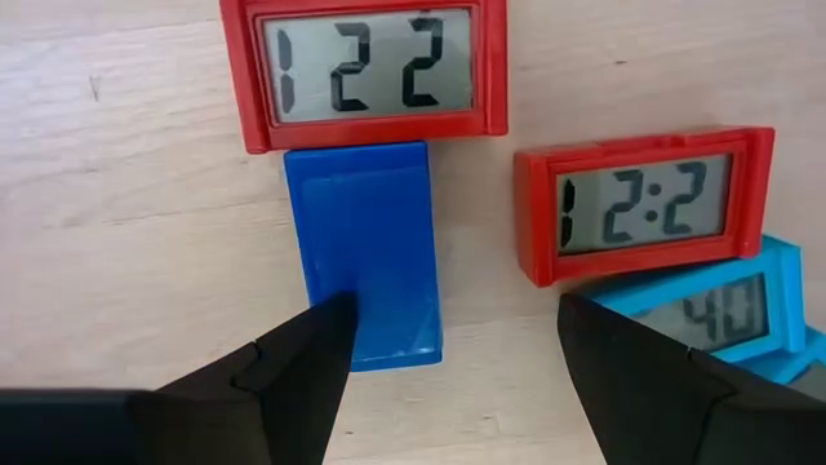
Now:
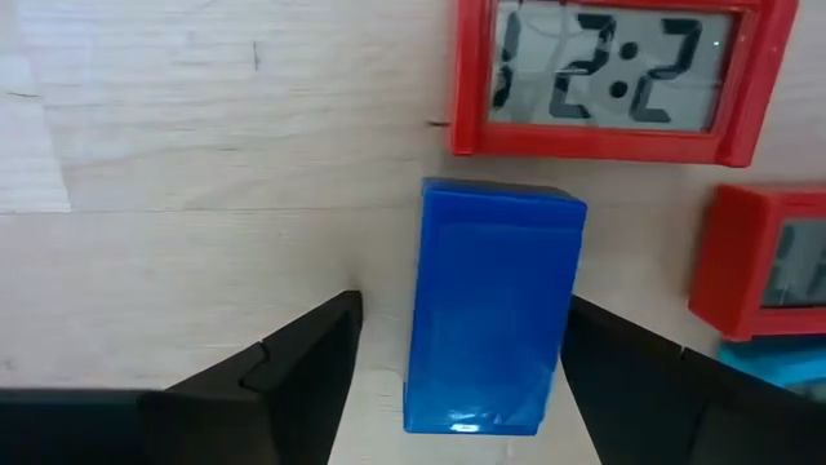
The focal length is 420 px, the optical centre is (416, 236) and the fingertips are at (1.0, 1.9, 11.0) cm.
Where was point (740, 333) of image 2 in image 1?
[550, 281]
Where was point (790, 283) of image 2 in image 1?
[581, 232]
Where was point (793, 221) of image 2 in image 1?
[567, 176]
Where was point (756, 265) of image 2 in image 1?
[547, 219]
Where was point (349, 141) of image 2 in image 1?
[192, 152]
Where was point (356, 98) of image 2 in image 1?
[189, 116]
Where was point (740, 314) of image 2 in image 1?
[546, 265]
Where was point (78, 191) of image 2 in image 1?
out of view
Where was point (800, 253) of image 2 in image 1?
[584, 204]
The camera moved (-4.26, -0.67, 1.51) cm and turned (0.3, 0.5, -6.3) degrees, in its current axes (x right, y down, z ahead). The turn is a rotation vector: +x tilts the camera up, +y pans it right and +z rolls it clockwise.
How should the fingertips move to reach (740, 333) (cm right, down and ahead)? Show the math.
In image 1: (550, 281)
Lens distortion: small
With the camera's turn undone = (550, 281) rotated by (-0.3, -0.5, 6.3) degrees = (540, 297)
Disparity in x = 540 - 740 = -200 px
Pixels from centre = 540 - 416 = 124 px
Depth = (focal length * move right - pixels from centre * move ahead) / disparity = (420 * (-4.26) - 124 * 1.51) / (-200) = (-1789.2 - 187.24) / (-200) = -1976.44 / (-200) = 9.9 cm
Right of the camera = (x - centre x) * depth / focal length = (740 - 416) * 9.9 / 420 = 7.6 cm
Down from the camera = (y - centre y) * depth / focal length = (333 - 236) * 9.9 / 420 = 2.3 cm
Offset = (right, down, depth) - fingertips = (7.6, 2.3, 9.9) - (1.0, 1.9, 11.0) = (6.6, 0.4, -1.1) cm
Between the fingers? no
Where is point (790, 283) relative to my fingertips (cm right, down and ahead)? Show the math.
In image 1: (581, 232)
Lens distortion: small
With the camera's turn undone = (581, 232) rotated by (-0.3, -0.5, 6.3) degrees = (576, 252)
Disparity in x = 576 - 790 = -214 px
Pixels from centre = 576 - 416 = 160 px
Depth = (focal length * move right - pixels from centre * move ahead) / disparity = (420 * (-4.26) - 160 * 1.51) / (-214) = (-1789.2 - 241.6) / (-214) = -2030.8 / (-214) = 9.5 cm
Right of the camera ~ 8.6 cm
Down from the camera ~ 1.1 cm
Offset = (right, down, depth) - fingertips = (8.6, 1.1, 9.5) - (1.0, 1.9, 11.0) = (7.6, -0.8, -1.5) cm
Between the fingers? no
